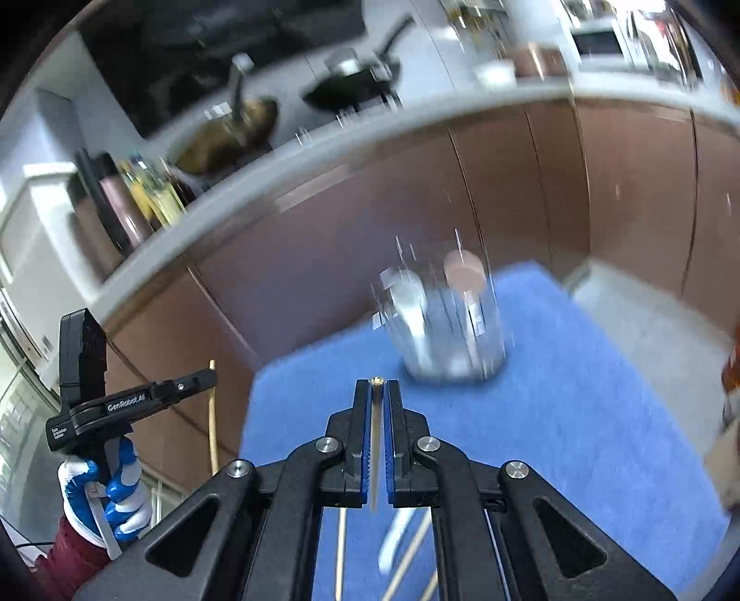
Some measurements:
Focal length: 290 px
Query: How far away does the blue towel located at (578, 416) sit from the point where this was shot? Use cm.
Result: 24.2
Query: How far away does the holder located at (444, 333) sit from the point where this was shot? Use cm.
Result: 31.9
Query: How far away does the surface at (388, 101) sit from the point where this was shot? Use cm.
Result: 65.7
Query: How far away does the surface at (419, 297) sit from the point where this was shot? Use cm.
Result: 34.4
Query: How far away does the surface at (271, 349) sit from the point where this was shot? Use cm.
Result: 53.6
